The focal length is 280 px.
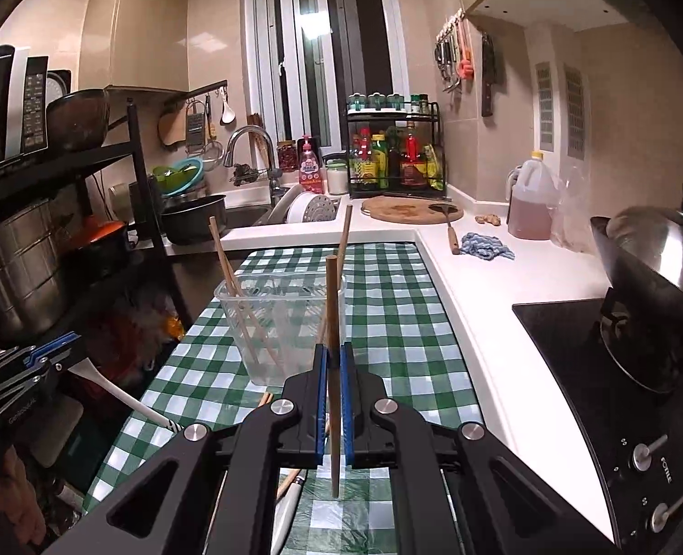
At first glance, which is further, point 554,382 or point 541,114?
point 541,114

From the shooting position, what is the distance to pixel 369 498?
0.218m

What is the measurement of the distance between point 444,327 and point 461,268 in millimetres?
142

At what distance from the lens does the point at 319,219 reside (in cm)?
93.4

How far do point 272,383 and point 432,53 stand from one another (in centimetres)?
138.2

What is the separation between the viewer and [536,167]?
1.908 ft

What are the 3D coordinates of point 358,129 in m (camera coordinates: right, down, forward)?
(0.075, -0.624, 1.069)

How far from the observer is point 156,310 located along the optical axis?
0.876 m

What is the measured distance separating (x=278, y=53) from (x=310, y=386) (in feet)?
5.124

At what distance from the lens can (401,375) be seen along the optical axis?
1.215 ft

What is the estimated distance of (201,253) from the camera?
2.672 ft

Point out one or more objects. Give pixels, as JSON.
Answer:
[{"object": "chopstick", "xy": [331, 315]}]

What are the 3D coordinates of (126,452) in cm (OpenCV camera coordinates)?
(-28.9, 23.4, 23.6)

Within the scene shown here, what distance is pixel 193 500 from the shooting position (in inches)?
1.74

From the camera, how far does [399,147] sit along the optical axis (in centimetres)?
108.7

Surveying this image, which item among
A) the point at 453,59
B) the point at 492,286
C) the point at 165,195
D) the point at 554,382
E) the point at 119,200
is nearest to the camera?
the point at 554,382

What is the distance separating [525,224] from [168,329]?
4.058ft

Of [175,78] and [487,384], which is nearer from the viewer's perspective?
[487,384]
